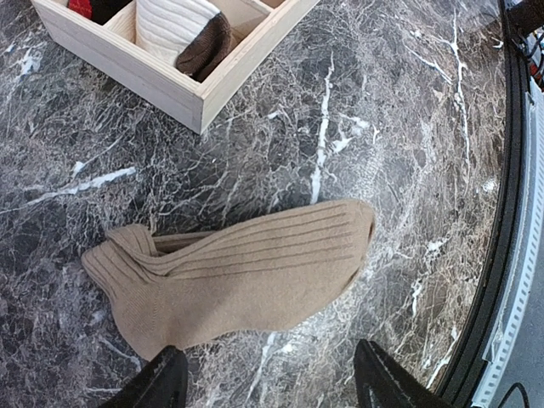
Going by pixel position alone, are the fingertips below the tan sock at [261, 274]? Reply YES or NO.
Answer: YES
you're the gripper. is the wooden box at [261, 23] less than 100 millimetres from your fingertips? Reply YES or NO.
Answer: NO
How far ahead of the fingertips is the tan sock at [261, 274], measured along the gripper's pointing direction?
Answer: About 7.1 centimetres
